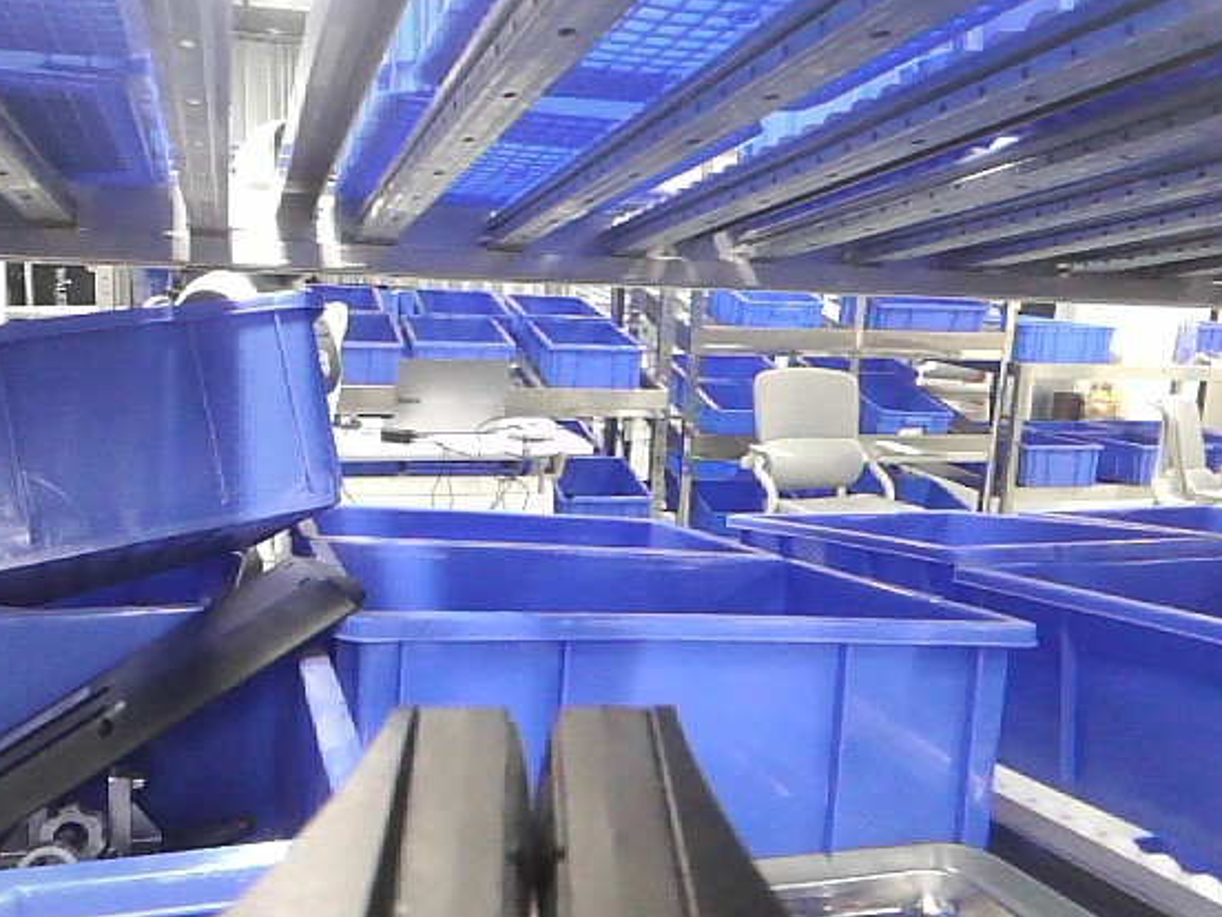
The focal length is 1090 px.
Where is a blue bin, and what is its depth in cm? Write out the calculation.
Location: (60, 455)
Opposite edges: (70, 317), (106, 580)
Span in pixels = √((106 − 70)² + (580 − 317)²) = 265 px
Physical span ≈ 20.0 cm
Distance = focal length × physical span / span in pixels = 1090 × 20.0 / 265 = 82.3 cm
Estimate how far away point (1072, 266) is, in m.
1.433
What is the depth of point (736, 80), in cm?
67.0
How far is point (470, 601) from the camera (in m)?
1.030
